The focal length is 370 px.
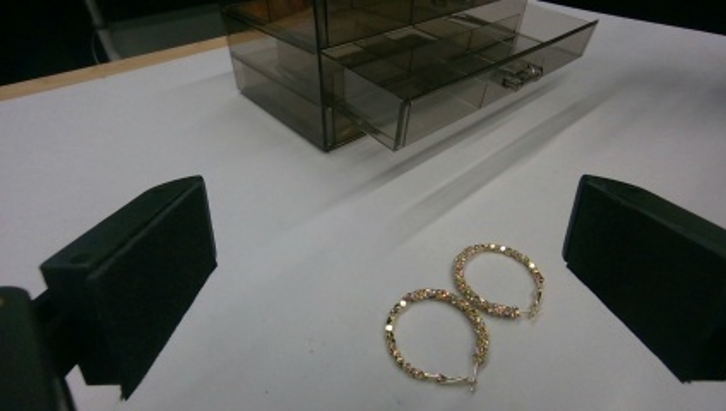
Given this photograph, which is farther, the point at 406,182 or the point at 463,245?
the point at 406,182

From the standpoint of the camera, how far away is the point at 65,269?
53 mm

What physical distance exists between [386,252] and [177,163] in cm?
16.3

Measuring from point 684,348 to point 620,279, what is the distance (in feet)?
0.05

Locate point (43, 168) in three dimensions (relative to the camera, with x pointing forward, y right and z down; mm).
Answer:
(253, -219, -25)

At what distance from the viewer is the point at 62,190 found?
235 mm

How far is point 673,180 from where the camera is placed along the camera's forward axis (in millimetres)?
248

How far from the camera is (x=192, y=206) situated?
0.08 m

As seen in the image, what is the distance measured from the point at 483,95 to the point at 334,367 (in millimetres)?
188

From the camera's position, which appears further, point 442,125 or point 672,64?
point 672,64

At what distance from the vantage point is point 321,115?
249 mm

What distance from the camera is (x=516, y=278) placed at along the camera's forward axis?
0.19 m

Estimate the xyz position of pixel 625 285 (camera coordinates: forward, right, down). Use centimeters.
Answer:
(7.4, 5.3, 1.6)

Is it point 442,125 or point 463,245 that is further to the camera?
point 442,125

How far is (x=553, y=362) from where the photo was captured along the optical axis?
154 millimetres

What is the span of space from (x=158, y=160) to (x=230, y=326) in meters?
0.15

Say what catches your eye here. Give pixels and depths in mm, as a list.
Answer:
- earrings [466,312]: 170 mm

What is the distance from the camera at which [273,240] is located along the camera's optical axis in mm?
205
